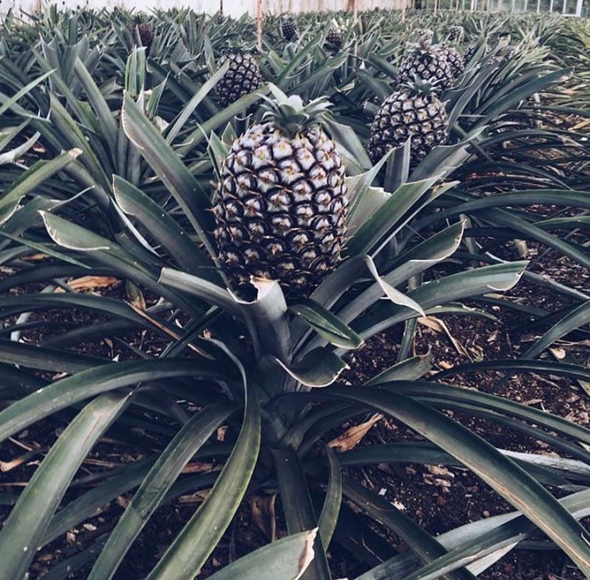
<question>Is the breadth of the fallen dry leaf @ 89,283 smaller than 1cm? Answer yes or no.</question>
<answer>no</answer>
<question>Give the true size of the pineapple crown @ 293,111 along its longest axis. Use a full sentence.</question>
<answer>The length of the pineapple crown @ 293,111 is about 5.9cm.</answer>
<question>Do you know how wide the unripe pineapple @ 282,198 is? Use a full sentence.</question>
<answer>The real width of the unripe pineapple @ 282,198 is roughly 12.5cm.</answer>
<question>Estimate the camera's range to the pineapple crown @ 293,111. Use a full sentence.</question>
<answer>The z-distance from the camera to the pineapple crown @ 293,111 is 91.5cm.</answer>
